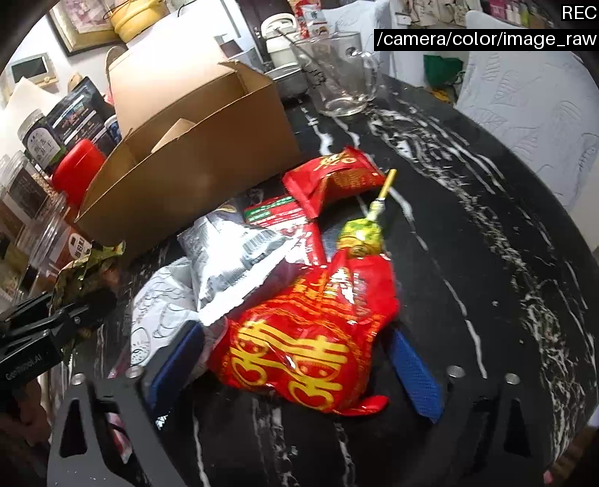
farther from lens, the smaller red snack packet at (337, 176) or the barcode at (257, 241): The smaller red snack packet.
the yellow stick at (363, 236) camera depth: 4.9 in.
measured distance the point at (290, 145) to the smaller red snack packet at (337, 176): 2.9 in.
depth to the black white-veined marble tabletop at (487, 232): 4.8 in.
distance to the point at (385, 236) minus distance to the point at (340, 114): -4.1 in.
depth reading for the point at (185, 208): 8.0 in.
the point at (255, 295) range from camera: 4.5 in.
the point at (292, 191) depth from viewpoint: 6.9 in.
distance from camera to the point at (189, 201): 7.8 in.
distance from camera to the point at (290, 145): 7.9 in.
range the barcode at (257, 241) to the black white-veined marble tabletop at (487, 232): 6.3 in.
